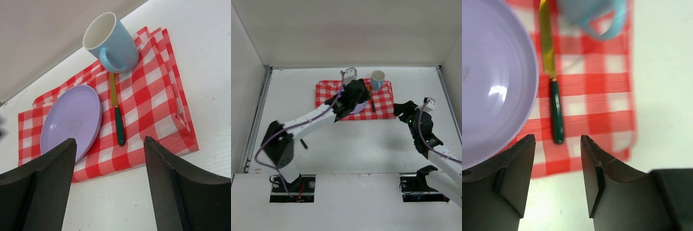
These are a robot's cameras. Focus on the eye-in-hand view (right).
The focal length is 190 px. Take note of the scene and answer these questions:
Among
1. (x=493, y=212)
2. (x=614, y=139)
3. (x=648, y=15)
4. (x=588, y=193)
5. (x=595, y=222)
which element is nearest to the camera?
(x=493, y=212)

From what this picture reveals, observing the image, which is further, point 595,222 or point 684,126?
point 684,126

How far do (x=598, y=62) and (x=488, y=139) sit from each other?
0.574 ft

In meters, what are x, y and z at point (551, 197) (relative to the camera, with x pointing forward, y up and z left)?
(0.255, -0.114, 0.036)

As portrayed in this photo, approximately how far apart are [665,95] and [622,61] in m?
0.119

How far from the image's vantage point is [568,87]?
0.250 meters

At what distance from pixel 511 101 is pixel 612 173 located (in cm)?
17.5

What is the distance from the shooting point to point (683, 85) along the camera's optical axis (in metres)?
0.366

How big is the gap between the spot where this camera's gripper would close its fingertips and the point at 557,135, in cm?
8.7

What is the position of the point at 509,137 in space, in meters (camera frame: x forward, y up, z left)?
(0.201, -0.024, 0.074)

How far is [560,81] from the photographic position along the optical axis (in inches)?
9.67

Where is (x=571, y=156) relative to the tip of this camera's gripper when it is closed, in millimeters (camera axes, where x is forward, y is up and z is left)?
(95, -34, -6)

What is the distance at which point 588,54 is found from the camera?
263 mm

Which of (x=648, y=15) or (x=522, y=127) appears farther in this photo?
(x=648, y=15)

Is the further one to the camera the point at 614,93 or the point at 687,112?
the point at 687,112

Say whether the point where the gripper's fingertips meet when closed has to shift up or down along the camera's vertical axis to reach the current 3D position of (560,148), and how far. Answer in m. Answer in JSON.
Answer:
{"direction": "down", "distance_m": 0.023}

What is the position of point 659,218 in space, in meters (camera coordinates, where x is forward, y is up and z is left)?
(0.037, -0.020, -0.016)

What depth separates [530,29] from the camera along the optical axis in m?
0.233

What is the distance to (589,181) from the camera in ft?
0.355

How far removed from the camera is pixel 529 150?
5.03 inches

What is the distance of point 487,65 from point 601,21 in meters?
0.170

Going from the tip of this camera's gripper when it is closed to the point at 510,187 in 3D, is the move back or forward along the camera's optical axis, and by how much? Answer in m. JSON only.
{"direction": "back", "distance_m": 0.064}

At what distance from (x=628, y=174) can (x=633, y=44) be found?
0.945 feet

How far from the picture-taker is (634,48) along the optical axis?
31.3 cm

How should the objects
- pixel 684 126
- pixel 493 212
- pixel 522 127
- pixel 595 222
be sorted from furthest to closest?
pixel 684 126 > pixel 522 127 > pixel 595 222 > pixel 493 212

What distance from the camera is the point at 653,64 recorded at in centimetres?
33.3

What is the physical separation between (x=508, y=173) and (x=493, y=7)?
7.77 inches
